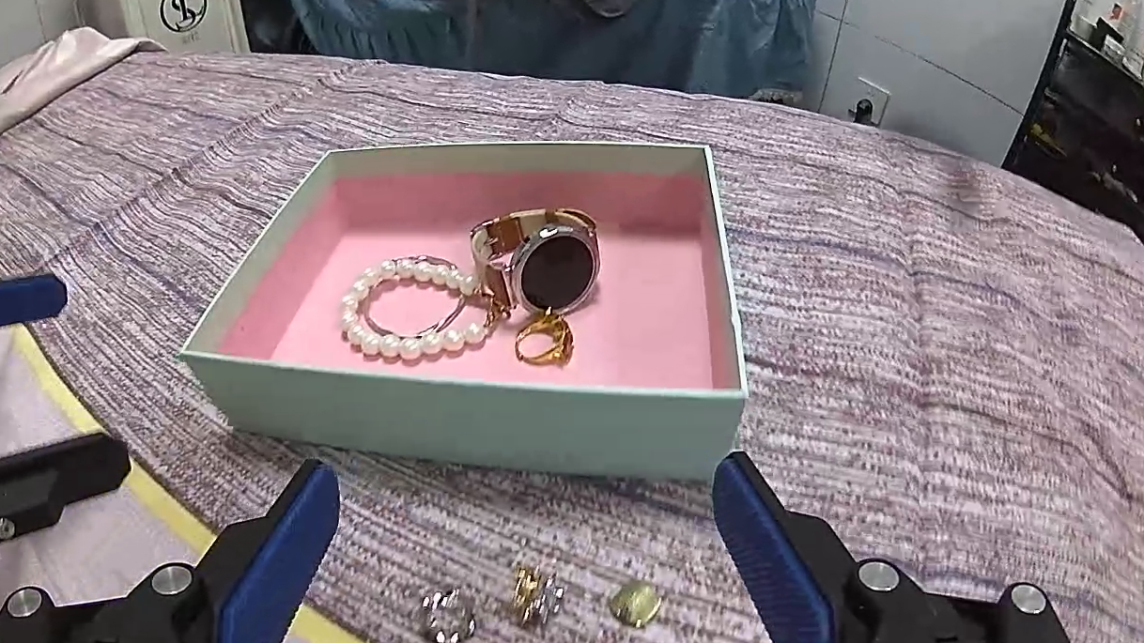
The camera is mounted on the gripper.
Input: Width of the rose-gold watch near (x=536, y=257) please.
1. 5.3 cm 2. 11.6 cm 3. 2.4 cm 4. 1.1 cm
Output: 1
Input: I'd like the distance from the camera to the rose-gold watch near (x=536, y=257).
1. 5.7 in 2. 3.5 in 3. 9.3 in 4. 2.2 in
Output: 3
